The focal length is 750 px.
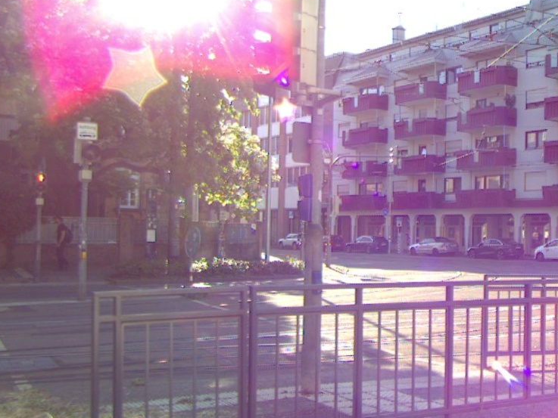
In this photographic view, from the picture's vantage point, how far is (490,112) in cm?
5058

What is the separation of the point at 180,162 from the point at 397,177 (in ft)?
129

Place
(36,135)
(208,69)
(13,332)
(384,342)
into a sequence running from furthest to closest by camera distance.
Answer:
(36,135) → (208,69) → (13,332) → (384,342)

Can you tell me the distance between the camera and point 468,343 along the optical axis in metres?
9.52

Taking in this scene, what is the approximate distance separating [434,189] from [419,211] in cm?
884

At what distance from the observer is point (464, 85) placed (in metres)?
54.3

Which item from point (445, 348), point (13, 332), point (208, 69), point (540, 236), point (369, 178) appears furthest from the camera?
point (369, 178)

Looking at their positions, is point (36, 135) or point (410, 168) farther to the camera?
point (410, 168)

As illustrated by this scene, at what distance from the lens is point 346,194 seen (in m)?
66.0

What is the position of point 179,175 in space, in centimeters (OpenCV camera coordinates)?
(-314, -105, 2541)

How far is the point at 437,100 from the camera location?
57927 mm

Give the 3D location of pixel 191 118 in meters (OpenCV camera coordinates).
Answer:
(-2.51, -2.61, 23.09)

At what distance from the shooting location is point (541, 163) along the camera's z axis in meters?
48.7

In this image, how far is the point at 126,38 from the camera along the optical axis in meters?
24.7

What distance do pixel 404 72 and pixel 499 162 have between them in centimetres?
1306

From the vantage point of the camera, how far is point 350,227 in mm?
67637

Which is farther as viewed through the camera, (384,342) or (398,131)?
(398,131)

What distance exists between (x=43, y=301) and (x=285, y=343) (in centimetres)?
715

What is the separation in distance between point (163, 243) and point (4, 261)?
6269 mm

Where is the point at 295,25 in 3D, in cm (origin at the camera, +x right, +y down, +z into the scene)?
(14, -138, 588)

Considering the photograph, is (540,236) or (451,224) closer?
(540,236)

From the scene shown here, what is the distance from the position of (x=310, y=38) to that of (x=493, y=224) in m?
55.2

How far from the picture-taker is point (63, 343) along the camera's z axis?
32.9 ft
